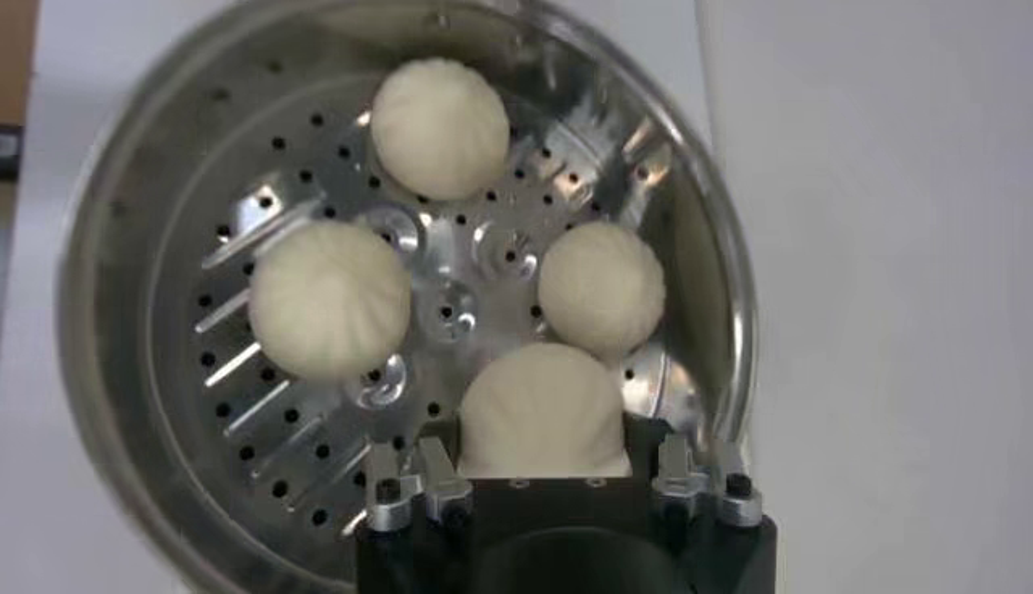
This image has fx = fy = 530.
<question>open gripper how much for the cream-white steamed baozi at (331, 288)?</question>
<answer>Around 6.8 cm across.</answer>
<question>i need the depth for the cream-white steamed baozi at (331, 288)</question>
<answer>The cream-white steamed baozi at (331, 288) sits about 22.8 cm away.</answer>
